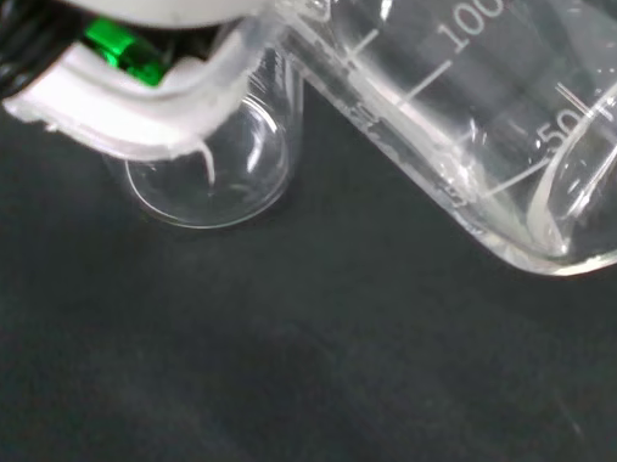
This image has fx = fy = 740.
Camera distance of the table at (236, 344) (mm)? Tell me briefly.
Estimated at 222 mm.
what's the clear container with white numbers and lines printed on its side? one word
beaker
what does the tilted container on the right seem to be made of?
clear glass
What's the range from the camera to the surface at (474, 454) (mm)? Tell me briefly.
It's roughly 210 mm from the lens.
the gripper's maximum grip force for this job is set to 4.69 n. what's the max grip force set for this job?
4.69 n
How far is the surface at (234, 124) to the surface at (250, 421) (mm)? Tell me briefly.
99 mm or so.
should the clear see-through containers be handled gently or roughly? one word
gently
